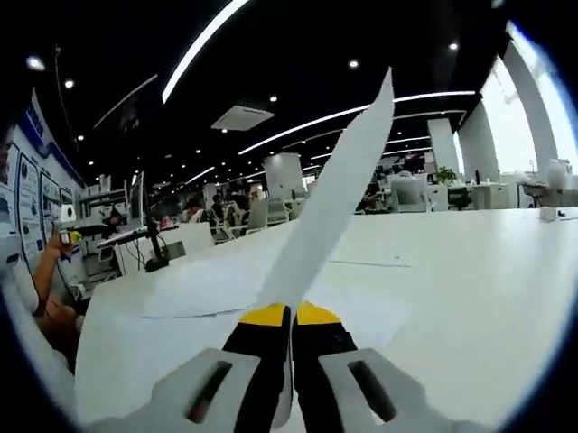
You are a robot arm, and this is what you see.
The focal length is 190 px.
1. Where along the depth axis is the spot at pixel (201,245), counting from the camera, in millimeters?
~2083 millimeters
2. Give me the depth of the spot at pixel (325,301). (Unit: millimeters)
~266 millimeters
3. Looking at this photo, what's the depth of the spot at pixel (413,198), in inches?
~74.3 inches
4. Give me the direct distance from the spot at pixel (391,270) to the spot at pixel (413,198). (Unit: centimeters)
~204.7 centimeters
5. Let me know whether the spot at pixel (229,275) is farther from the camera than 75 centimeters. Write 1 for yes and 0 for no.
0
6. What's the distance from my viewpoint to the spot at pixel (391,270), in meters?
~0.314 meters
